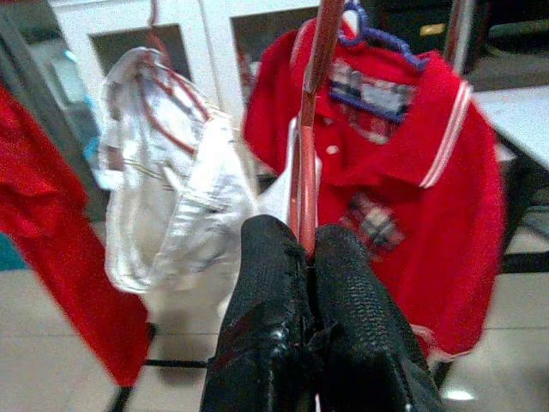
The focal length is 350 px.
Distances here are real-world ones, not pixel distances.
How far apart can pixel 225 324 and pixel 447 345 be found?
0.396 meters

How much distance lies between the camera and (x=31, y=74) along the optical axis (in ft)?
3.932

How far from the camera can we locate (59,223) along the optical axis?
484 millimetres

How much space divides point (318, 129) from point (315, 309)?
40.6cm

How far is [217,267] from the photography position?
1.528 ft

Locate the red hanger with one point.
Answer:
(310, 129)

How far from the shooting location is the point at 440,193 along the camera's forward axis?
1.149 ft

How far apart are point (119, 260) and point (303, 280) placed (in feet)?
1.415

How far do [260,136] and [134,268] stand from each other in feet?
0.881

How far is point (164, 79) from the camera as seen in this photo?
0.460 m

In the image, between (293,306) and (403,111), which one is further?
(403,111)

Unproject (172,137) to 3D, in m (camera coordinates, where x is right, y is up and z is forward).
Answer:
(-0.133, 0.085, 0.450)

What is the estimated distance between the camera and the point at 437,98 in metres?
0.326

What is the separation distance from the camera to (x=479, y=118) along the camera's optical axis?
314 mm

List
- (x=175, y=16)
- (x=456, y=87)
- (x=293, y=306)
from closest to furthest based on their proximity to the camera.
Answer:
(x=293, y=306)
(x=456, y=87)
(x=175, y=16)

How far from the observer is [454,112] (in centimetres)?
31.9

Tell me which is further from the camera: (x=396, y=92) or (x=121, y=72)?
(x=121, y=72)

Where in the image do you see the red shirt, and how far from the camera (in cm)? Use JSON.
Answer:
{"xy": [404, 188], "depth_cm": 39.1}

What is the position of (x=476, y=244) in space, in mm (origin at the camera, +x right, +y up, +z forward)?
(192, -39, 329)
